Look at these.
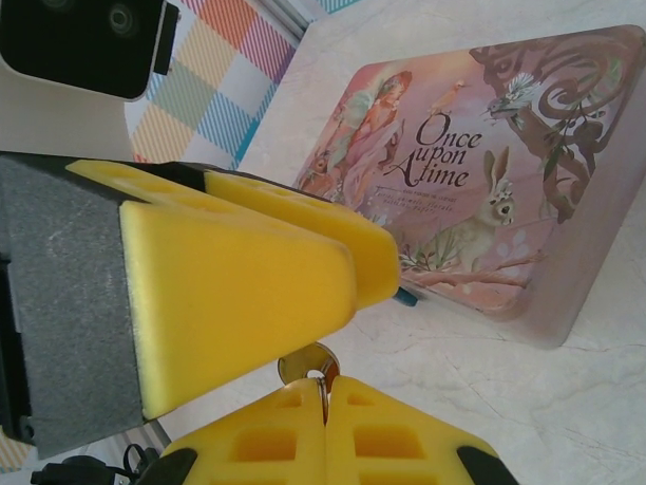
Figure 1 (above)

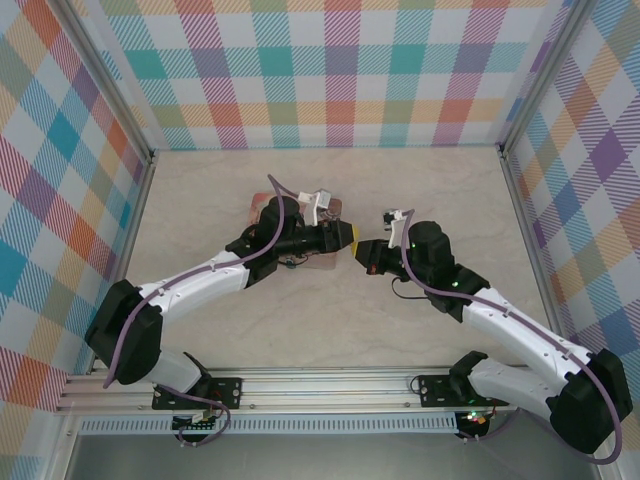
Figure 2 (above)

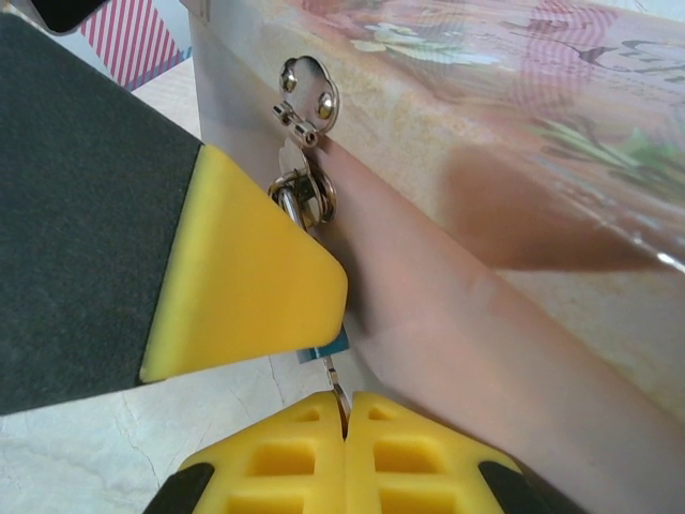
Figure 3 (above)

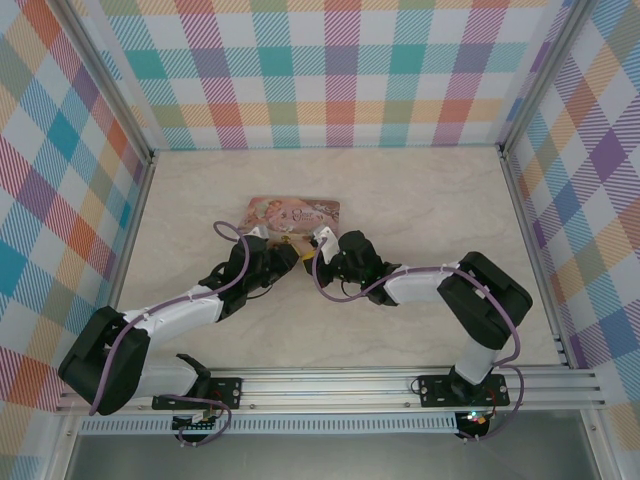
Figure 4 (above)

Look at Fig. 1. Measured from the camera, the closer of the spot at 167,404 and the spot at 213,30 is the spot at 167,404.
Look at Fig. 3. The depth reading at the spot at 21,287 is five centimetres.
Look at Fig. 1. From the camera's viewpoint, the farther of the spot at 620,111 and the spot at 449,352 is the spot at 449,352.
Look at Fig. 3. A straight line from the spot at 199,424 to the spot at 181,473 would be sixteen centimetres long.
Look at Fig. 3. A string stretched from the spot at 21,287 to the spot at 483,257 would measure six centimetres.
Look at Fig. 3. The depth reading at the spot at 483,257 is six centimetres.
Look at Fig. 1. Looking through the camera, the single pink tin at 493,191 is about twenty-four centimetres away.
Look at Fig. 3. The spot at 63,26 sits ten centimetres from the camera.
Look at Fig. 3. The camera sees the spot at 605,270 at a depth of five centimetres.
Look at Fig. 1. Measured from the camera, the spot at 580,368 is twenty-five centimetres away.
